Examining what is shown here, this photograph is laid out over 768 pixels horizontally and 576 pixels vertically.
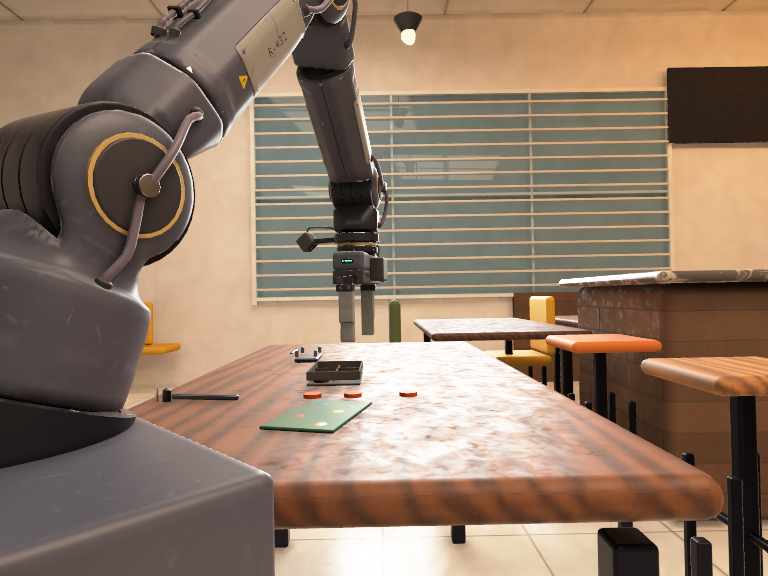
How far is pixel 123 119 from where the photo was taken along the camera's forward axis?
32.5cm

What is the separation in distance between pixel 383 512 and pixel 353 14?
1.764ft

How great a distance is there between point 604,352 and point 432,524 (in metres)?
1.80

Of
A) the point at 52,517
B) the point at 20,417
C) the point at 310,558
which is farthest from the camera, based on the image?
the point at 310,558

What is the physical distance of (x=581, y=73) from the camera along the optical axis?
572.8 centimetres

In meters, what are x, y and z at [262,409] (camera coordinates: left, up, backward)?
(0.217, -0.217, -0.893)

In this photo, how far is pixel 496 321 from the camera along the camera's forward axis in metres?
3.62

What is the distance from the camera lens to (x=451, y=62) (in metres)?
5.72

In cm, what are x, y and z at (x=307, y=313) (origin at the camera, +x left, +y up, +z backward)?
(86.6, -28.9, -566.7)

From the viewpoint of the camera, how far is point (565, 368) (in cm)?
273.0

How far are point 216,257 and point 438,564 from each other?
14.973 feet

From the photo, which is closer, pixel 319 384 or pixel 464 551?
pixel 319 384

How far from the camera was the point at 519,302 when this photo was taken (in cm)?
559.6

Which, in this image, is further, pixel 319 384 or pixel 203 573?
pixel 319 384

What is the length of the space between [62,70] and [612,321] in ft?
20.71

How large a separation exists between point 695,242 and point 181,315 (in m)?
5.90

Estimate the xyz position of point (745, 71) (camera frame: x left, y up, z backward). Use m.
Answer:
(-4.058, 2.430, -5.621)

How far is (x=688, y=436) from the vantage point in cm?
212.7

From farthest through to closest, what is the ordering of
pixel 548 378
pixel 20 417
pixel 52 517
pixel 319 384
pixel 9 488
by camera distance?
pixel 548 378 > pixel 319 384 > pixel 20 417 > pixel 9 488 > pixel 52 517

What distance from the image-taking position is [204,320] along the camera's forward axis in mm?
5657

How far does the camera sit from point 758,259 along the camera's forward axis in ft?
18.74

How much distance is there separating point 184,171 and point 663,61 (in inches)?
268.10

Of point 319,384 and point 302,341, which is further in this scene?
point 302,341
